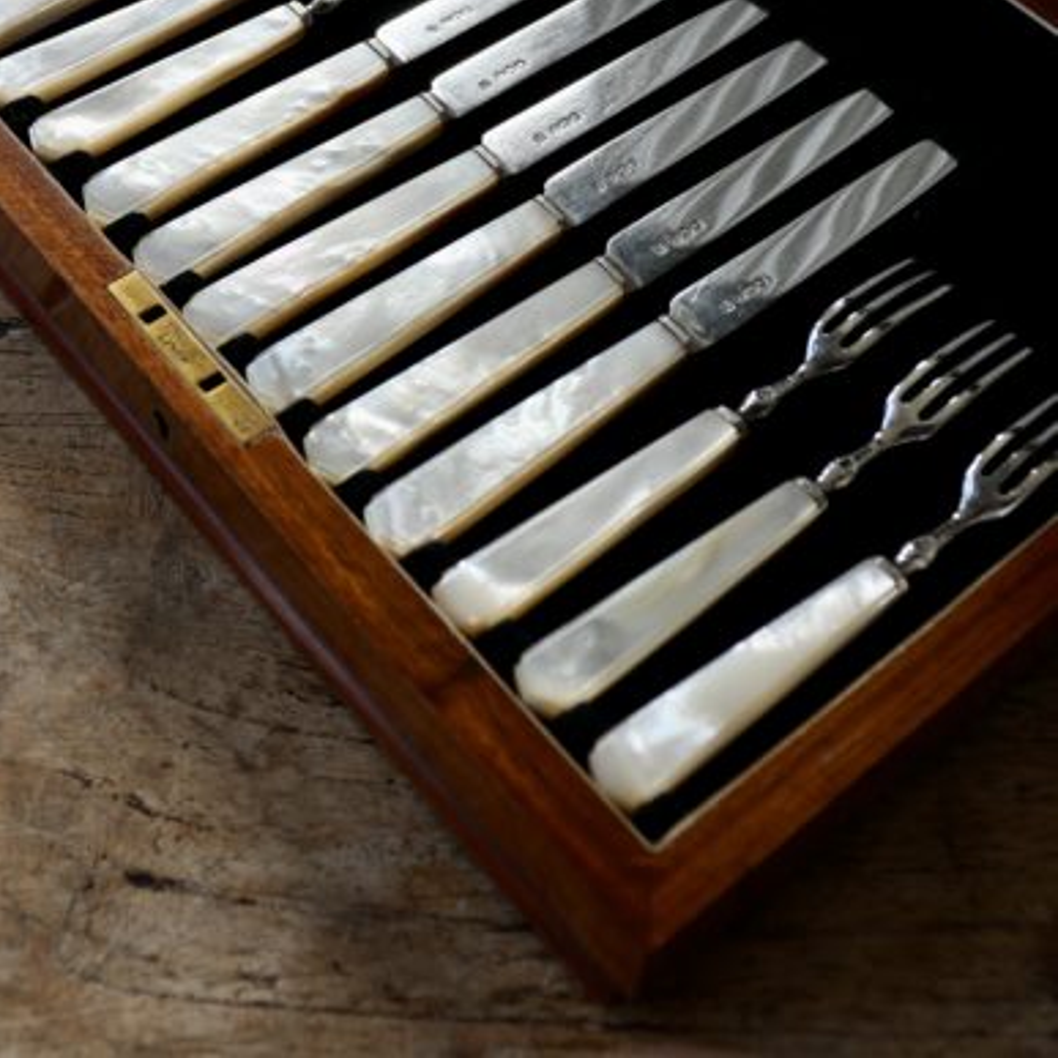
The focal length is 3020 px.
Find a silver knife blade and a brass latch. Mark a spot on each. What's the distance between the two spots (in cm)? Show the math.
Silver knife blade: pixel (805, 247), depth: about 65.0 cm
Brass latch: pixel (190, 356), depth: about 61.2 cm
Offset in the image plane: about 13.1 cm
Depth offset = 65.0 - 61.2 = 3.8 cm
Straight-line distance = sqrt(offset in the image plane^2 + depth offset^2) = sqrt(13.1^2 + 3.8^2) = 13.6 cm
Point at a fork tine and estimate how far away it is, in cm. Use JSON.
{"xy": [878, 326], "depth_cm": 63.7}
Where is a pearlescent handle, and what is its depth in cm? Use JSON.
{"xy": [457, 375], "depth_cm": 62.4}
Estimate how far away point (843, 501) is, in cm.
61.5
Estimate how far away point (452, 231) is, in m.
0.664
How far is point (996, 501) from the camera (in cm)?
60.5
